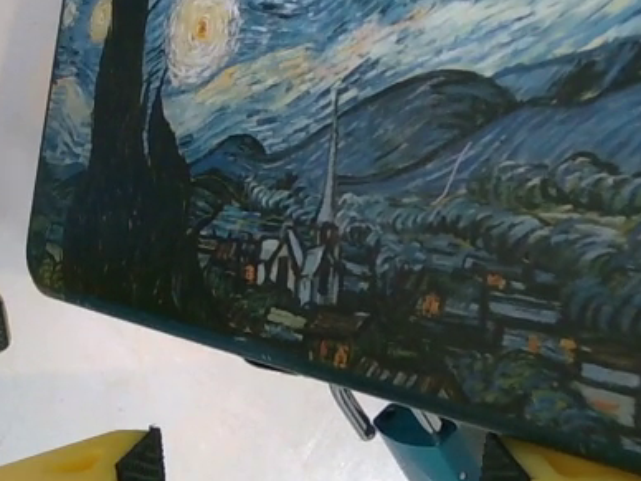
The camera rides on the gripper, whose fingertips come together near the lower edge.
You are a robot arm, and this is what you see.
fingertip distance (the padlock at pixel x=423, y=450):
57 mm
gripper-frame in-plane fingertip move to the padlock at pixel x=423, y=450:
Right 23 mm, then down 36 mm
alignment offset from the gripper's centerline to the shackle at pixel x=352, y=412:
Right 9 mm, then down 56 mm
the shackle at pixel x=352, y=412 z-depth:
184 mm
